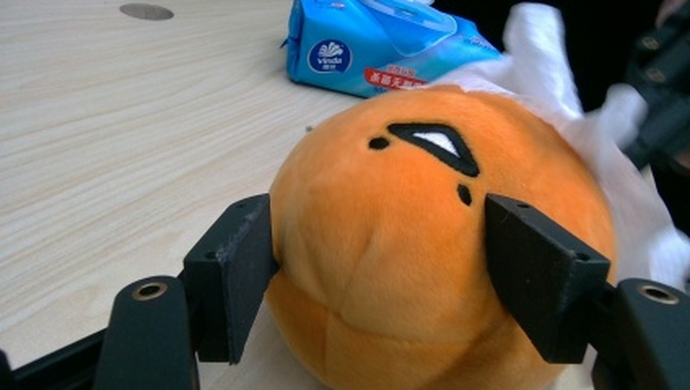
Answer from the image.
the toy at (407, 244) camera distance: 8 cm
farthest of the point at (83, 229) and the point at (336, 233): the point at (83, 229)
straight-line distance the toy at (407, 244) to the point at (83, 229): 15 cm
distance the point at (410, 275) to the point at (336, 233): 2 cm
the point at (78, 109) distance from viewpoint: 22 cm
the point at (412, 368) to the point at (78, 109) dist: 25 cm
